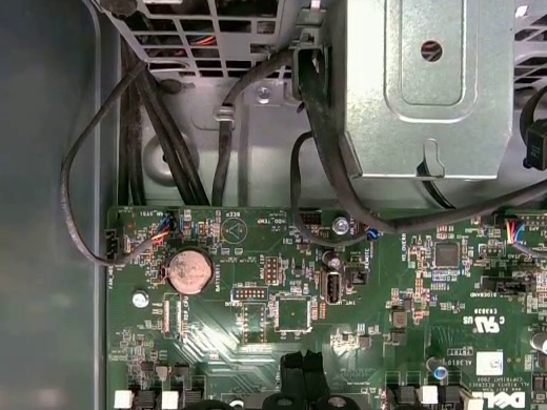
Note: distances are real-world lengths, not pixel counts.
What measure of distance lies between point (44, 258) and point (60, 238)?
0.014 metres

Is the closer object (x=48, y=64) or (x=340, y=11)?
(x=340, y=11)

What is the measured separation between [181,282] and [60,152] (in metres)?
0.076

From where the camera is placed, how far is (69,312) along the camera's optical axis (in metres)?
0.161

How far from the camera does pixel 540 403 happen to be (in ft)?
0.671

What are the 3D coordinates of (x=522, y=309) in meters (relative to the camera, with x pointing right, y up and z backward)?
(0.121, -0.051, -0.204)

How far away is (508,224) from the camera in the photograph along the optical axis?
186 millimetres

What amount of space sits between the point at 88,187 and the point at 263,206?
0.083m

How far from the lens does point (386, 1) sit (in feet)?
0.386

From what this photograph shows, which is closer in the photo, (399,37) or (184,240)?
(399,37)

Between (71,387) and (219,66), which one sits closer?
(71,387)

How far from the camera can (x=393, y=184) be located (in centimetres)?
21.4

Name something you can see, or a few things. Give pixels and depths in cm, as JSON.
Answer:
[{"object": "metal drive cage", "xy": [422, 67], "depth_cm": 11.8}]

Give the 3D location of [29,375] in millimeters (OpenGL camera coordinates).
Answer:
(-79, -56, -131)

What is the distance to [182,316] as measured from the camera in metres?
0.195

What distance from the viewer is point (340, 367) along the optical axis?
199 millimetres

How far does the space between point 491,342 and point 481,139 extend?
129 mm

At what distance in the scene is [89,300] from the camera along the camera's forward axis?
0.182 meters
